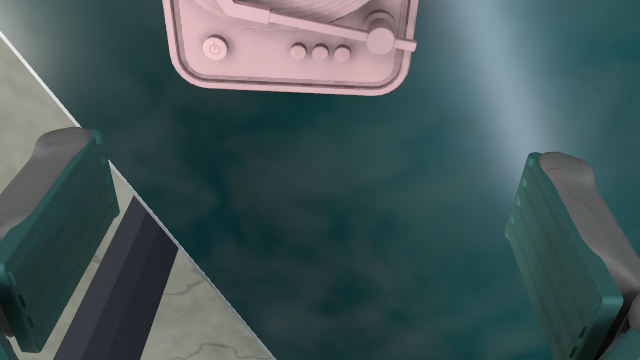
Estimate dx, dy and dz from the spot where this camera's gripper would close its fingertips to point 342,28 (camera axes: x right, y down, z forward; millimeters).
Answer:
(9, -48, 44)

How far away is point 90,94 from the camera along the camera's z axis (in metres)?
0.26

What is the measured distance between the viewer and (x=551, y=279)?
0.11m

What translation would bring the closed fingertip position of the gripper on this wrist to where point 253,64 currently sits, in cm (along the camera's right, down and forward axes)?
(-2.2, -4.1, 6.7)

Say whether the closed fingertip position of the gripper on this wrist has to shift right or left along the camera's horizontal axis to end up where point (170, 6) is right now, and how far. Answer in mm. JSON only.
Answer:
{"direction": "left", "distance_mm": 49}

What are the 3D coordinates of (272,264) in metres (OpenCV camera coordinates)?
(-0.027, 0.048, 0.320)

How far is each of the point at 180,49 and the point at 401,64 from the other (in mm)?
79

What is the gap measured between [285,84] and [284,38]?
1.8 cm

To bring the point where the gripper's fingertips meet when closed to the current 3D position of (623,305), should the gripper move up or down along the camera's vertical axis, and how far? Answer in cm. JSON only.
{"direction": "down", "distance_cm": 2.2}

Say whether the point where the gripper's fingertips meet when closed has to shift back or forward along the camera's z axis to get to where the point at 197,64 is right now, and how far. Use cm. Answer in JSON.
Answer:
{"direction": "forward", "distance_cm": 6.7}

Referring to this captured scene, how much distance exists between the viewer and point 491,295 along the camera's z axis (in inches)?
12.91

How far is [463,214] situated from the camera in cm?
29.2

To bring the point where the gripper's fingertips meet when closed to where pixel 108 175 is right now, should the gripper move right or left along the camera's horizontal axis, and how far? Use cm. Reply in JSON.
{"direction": "left", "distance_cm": 4.8}

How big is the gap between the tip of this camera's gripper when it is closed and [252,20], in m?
0.07

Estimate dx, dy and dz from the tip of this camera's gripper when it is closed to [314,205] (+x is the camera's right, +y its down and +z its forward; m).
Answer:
(-0.001, 0.013, 0.157)

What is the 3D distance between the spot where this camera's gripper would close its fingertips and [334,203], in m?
0.16

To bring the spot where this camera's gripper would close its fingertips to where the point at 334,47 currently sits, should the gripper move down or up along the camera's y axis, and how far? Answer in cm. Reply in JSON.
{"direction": "up", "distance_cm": 4.6}

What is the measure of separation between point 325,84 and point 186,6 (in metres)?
0.06

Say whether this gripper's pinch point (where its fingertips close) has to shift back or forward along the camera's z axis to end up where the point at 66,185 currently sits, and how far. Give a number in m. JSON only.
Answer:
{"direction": "back", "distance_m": 0.022}

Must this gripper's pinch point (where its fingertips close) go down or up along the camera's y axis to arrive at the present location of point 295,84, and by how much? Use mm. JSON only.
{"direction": "up", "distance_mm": 35}
